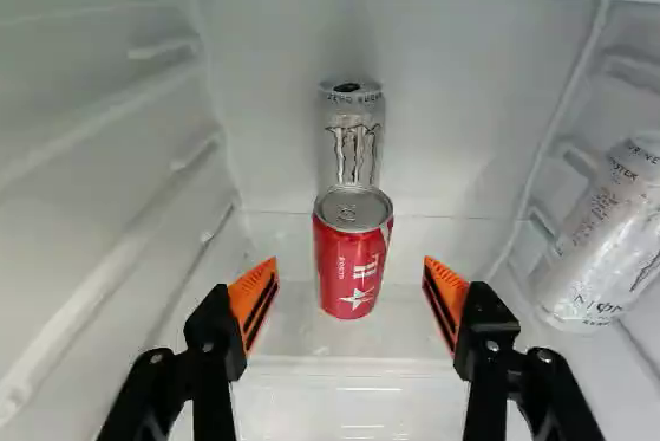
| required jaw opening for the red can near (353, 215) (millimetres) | 49 |
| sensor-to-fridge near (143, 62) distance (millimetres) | 200 |
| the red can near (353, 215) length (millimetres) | 104 |
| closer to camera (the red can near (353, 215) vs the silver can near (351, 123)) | red can |
